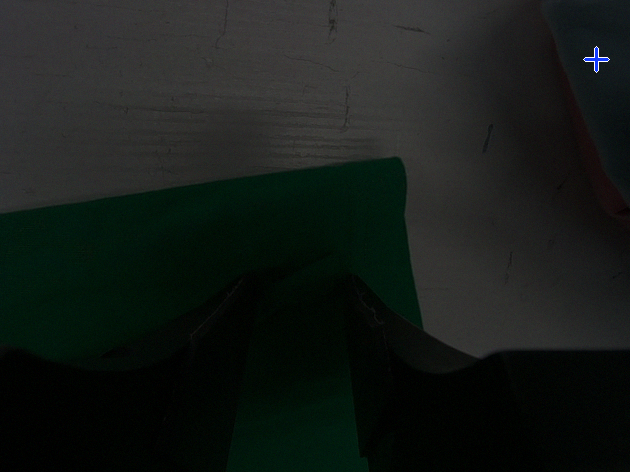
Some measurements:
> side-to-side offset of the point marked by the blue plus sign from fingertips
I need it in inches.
3.4 to the right
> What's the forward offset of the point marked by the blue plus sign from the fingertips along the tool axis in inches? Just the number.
1.1
